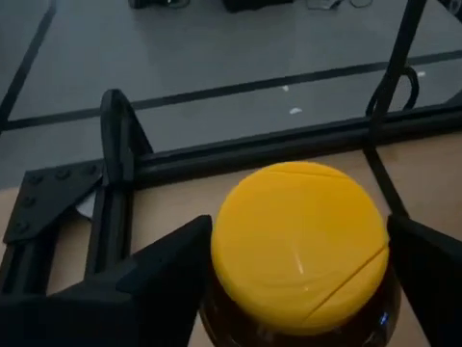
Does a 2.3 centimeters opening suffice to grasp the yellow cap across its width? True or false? False.
